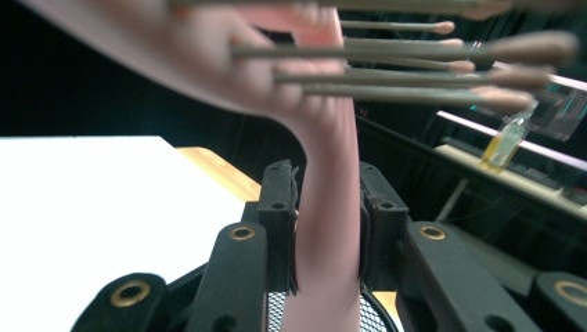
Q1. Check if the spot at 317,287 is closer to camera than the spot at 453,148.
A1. Yes.

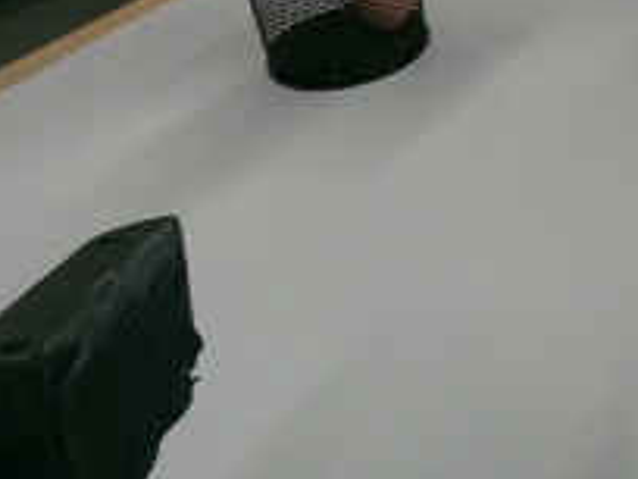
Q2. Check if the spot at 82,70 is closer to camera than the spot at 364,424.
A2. No.

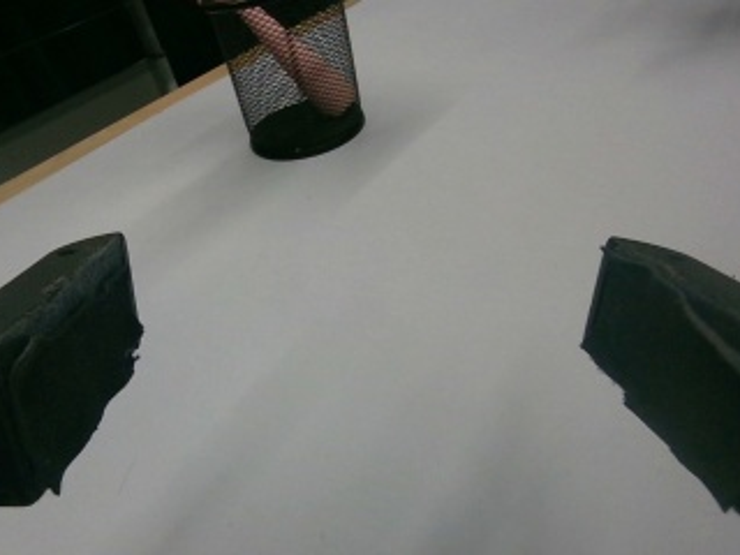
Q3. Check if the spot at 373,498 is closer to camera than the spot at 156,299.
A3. Yes.

